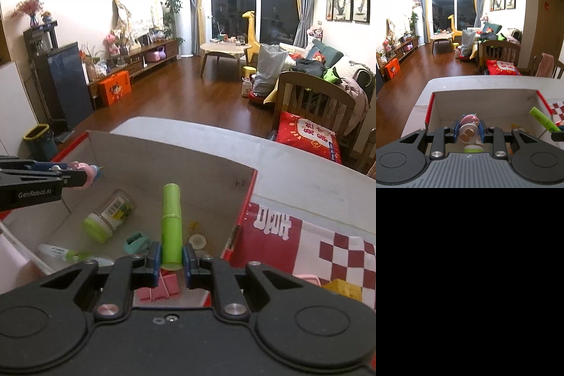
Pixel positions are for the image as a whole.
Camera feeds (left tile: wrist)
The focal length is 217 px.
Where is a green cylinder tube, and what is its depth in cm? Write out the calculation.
Position in the image: (172, 226)
Endpoints: (161, 227), (182, 227)
Size in the image = 182 − 161 = 21 px
True size ≈ 1.5 cm
Depth = focal length × true size ÷ size in the image = 217 × 1.5 ÷ 21 = 15.5 cm
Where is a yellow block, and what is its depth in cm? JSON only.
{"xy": [343, 289], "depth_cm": 18.4}
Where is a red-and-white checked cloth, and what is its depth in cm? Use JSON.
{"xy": [350, 254], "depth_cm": 25.2}
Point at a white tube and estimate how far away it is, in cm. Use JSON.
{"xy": [67, 254], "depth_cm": 28.3}
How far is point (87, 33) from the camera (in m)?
1.949
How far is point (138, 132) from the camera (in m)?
0.518
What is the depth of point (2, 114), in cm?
127.0
